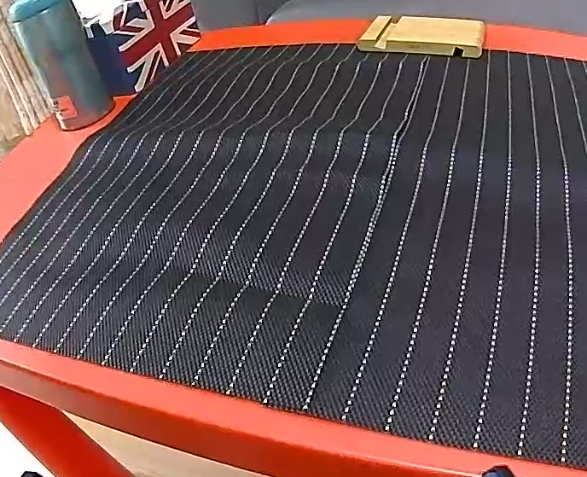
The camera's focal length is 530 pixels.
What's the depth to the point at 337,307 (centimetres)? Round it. Close to 28 centimetres.
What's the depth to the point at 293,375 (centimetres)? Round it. Close to 25 centimetres.
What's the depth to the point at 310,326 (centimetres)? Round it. Close to 27 centimetres.
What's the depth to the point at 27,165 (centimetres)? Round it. Close to 50 centimetres.
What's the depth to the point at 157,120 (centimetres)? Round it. Close to 50 centimetres.
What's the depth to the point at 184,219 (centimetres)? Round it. Close to 36 centimetres.
